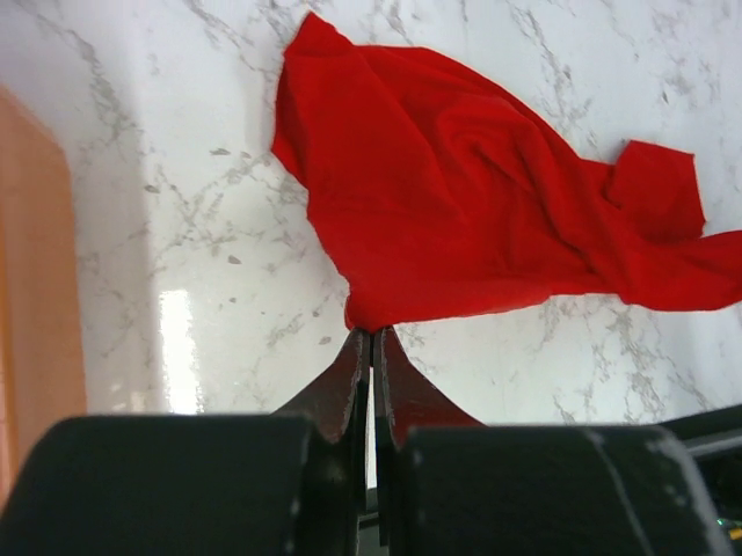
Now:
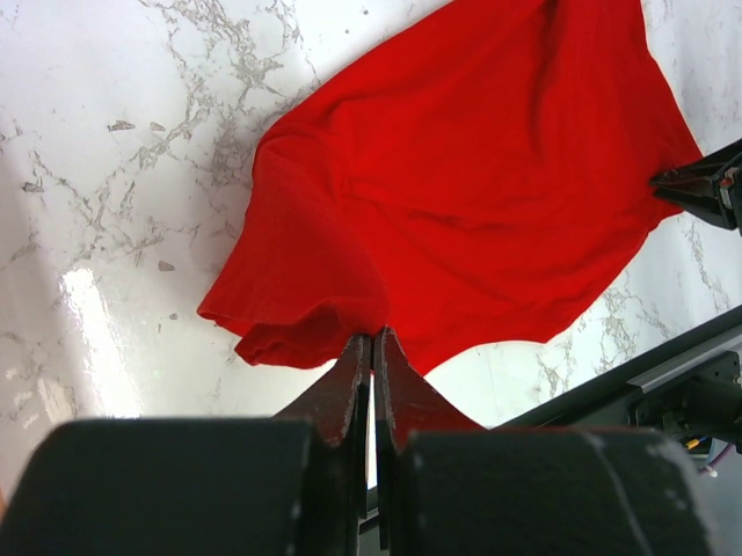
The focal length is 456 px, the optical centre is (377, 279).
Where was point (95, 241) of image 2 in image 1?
[187, 233]
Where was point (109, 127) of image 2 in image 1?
[212, 152]
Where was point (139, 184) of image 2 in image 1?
[225, 195]
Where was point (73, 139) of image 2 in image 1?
[186, 158]
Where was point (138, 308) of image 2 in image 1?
[208, 289]
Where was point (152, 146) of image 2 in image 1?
[240, 168]
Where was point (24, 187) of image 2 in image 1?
[147, 188]
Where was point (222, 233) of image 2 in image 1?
[280, 240]
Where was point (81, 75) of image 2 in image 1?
[200, 115]
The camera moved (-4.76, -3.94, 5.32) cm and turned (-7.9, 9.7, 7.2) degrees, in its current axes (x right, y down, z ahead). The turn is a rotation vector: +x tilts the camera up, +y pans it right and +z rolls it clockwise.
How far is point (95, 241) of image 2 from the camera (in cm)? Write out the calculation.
Same point in image 1: (187, 233)
Lens distortion: small
Without the rotation = (187, 233) rotated by (7.9, -9.7, -7.2) degrees = (74, 193)
Shift in y = 193 − 241 = -48 px
Pixels from centre = 193 − 279 = -86 px
Depth = (focal length × move down − pixels from centre × move ahead) ÷ shift = (456 × (-3.94) − (-86) × 5.32) ÷ (-48) = (-1796.64 − (-457.52)) ÷ (-48) = -1339.12 ÷ (-48) = 27.9 cm
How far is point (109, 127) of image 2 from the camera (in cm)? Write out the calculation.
Same point in image 1: (212, 152)
Lens distortion: small
Without the rotation = (212, 152) rotated by (7.9, -9.7, -7.2) degrees = (85, 97)
Shift in y = 97 − 127 = -30 px
Pixels from centre = 97 − 279 = -182 px
Depth = (focal length × move down − pixels from centre × move ahead) ÷ shift = (456 × (-3.94) − (-182) × 5.32) ÷ (-30) = (-1796.64 − (-968.24)) ÷ (-30) = -828.4 ÷ (-30) = 27.6 cm
